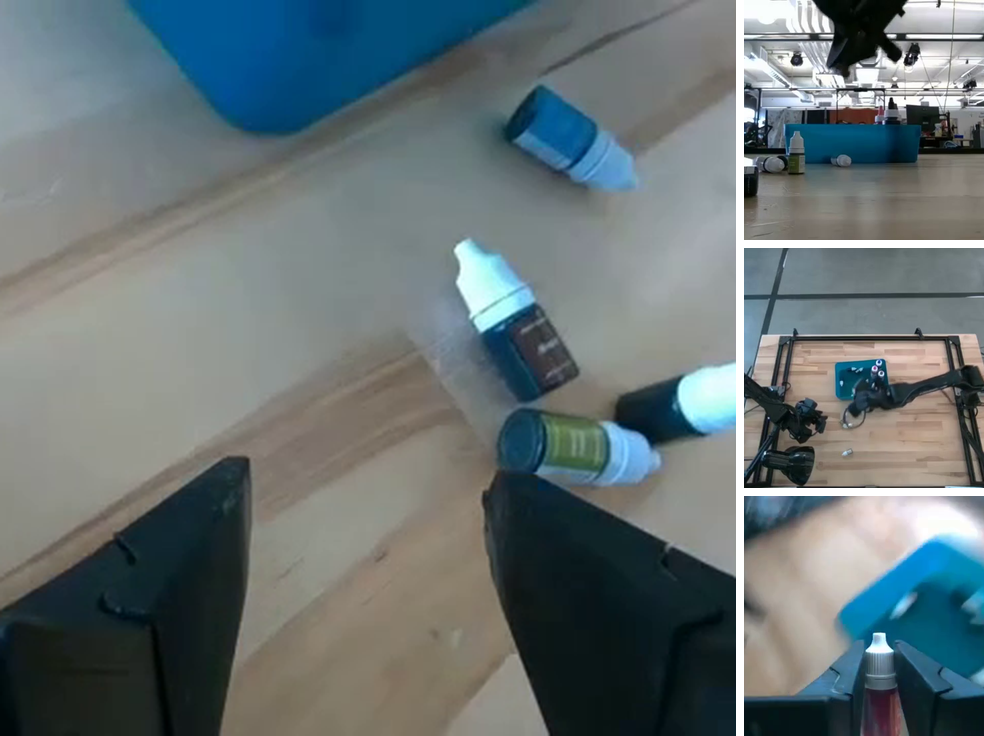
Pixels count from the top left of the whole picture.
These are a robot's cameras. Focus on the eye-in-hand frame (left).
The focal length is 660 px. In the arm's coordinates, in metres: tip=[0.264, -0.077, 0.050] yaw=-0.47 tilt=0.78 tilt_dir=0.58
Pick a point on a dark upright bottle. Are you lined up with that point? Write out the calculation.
Dark upright bottle: pixel (514, 336)
Going straight down, the gripper lands at: (254, 518)
Gap right in the image ≈ 0.065 m
Gap up in the image ≈ 0.050 m
Image right, in the arm's axes = (cos(yaw), sin(yaw)) = (cos(-0.47), sin(-0.47)) = (0.892, -0.453)
Image up, in the arm's axes = (-sin(yaw), cos(yaw)) = (0.453, 0.892)
Move = gap right · image right + gap up · image up = 0.065 · (0.892, -0.453) + 0.050 · (0.453, 0.892) = (0.081, 0.015) m
New position = tip + move = (0.264, -0.077) + (0.081, 0.015) = (0.345, -0.062) m
Length of the move = √(0.081² + 0.015²) = 0.082 m
Lined up (within 0.02 m)? 0.082 ≥ 0.02, so no
